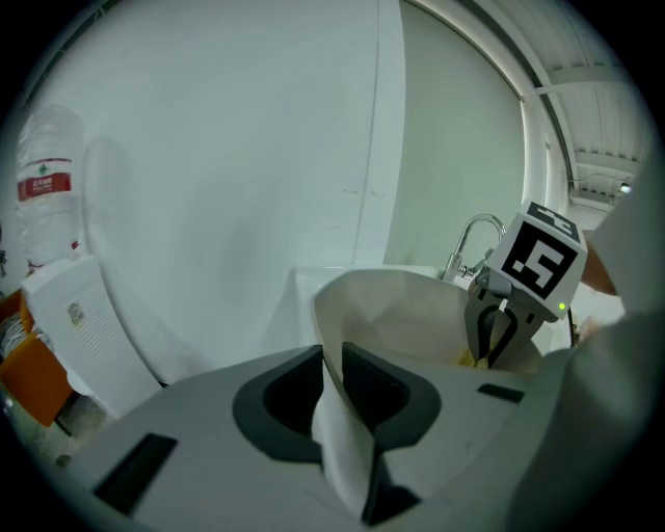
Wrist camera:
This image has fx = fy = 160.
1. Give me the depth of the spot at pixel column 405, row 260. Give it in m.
I'd say 0.641 m.
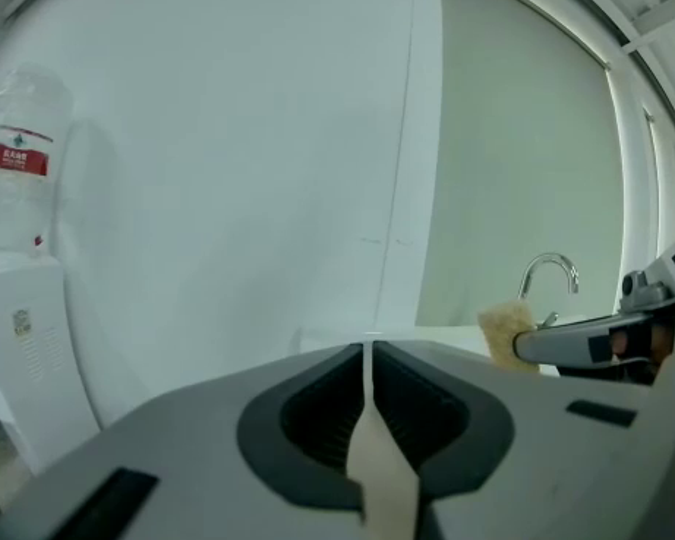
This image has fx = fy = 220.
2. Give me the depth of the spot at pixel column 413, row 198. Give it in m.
I'd say 0.449 m.
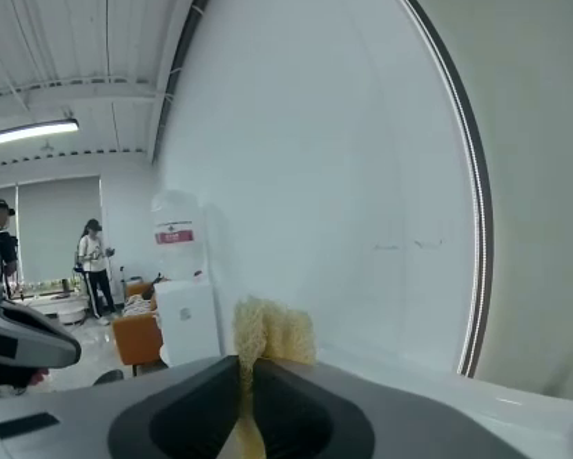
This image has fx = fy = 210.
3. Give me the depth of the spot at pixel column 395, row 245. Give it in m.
I'd say 0.337 m.
